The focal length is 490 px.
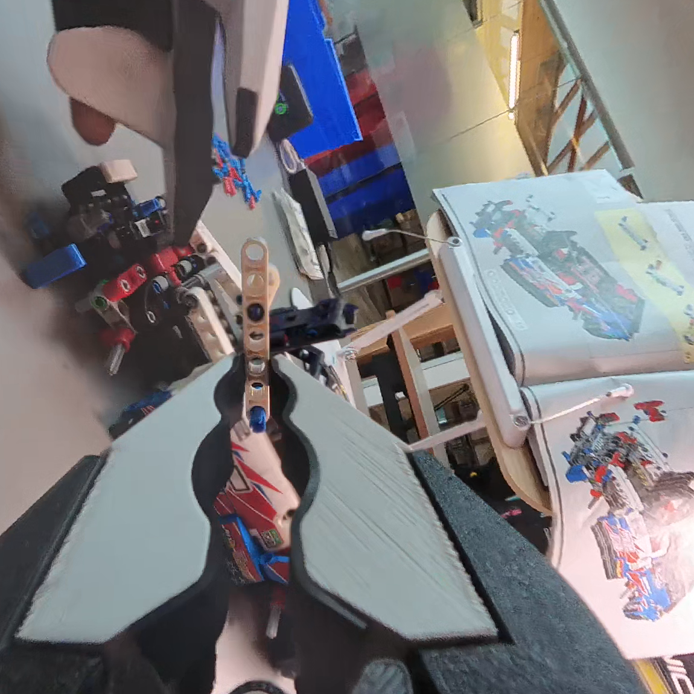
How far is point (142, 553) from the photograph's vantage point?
0.067 meters

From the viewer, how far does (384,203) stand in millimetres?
5322

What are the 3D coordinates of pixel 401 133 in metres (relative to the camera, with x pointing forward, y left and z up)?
(5.133, -0.422, 2.004)

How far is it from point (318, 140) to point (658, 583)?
72.7 centimetres

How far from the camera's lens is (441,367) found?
13.716 ft

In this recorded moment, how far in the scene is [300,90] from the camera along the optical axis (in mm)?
664

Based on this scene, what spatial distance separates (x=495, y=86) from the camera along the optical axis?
16.389 ft

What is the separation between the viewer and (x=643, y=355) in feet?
1.504

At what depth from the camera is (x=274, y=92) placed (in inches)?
5.79

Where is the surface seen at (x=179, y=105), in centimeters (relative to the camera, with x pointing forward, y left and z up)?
(18.8, 6.6, 9.0)

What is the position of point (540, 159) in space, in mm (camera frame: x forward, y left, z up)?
(4954, -1612, 1612)

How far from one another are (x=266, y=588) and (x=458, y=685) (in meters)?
0.224

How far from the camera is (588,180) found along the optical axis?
23.54 inches

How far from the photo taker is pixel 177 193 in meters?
0.184
